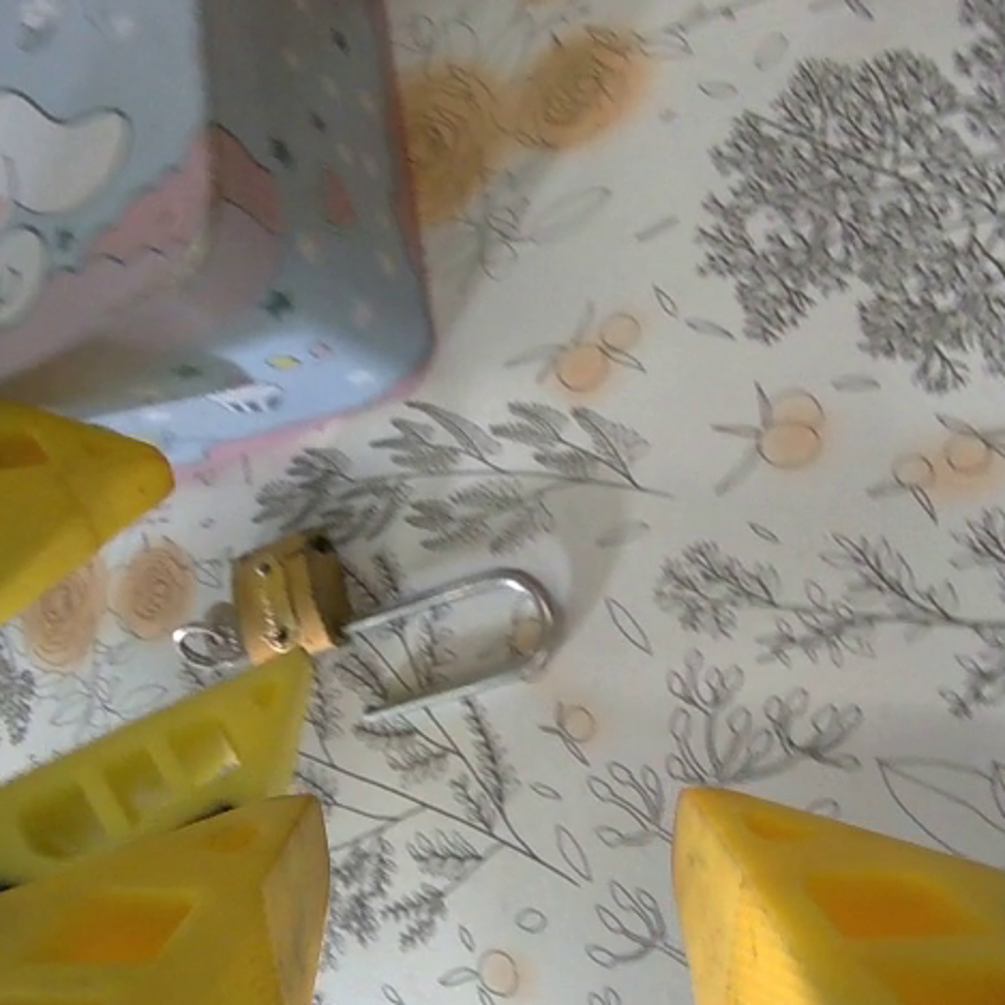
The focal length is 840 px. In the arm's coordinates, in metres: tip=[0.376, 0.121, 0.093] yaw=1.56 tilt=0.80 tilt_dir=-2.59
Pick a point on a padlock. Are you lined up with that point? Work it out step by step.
Padlock: pixel (288, 601)
Where the gripper would land if it went straight down: (693, 771)
Gap right in the picture ≈ -0.090 m
Gap up in the picture ≈ 0.038 m
Picture right, in the arm's axes = (cos(yaw), sin(yaw)) = (cos(1.56), sin(1.56)) = (0.011, 1.000)
Picture up, in the arm's axes = (-sin(yaw), cos(yaw)) = (-1.000, 0.011)
Move = gap right · picture right + gap up · picture up = -0.090 · (0.011, 1.000) + 0.038 · (-1.000, 0.011) = (-0.039, -0.090) m
Target = tip + move = (0.376, 0.121) + (-0.039, -0.090) = (0.337, 0.031) m
Length of the move = √((-0.039)² + (-0.090)²) = 0.098 m
Lined up (within 0.02 m)? 0.098 ≥ 0.02, so no
